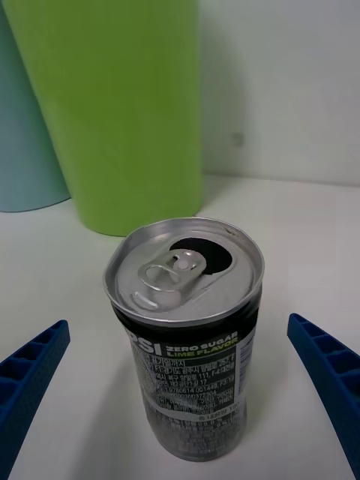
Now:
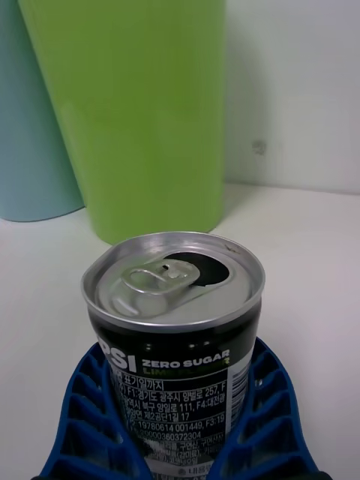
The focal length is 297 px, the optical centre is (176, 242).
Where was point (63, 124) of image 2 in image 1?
[48, 118]
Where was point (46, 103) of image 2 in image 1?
[32, 98]
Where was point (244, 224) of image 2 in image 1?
[222, 212]
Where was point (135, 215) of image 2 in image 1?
[118, 204]
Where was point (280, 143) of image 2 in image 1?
[255, 136]
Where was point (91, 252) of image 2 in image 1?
[77, 239]
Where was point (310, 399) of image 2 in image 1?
[271, 360]
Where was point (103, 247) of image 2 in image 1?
[88, 235]
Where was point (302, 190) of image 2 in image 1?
[277, 180]
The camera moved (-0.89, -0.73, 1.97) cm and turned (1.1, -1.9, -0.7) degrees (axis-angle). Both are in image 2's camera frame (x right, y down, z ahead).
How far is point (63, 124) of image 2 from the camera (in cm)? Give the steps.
Same point in image 1: (48, 118)
Lens distortion: small
Corrected for the turn = (48, 118) rotated by (-1.1, 1.9, 0.7) degrees = (62, 125)
Disparity in x = 62 − 63 = -1 px, too small to triangulate
Estimated depth ≈ 23.7 cm
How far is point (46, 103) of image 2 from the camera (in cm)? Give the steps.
Same point in image 1: (32, 98)
Lens distortion: small
Corrected for the turn = (32, 98) rotated by (-1.1, 1.9, 0.7) degrees = (47, 105)
Disparity in y = 105 − 103 = 2 px, too small to triangulate
Estimated depth ≈ 28.3 cm
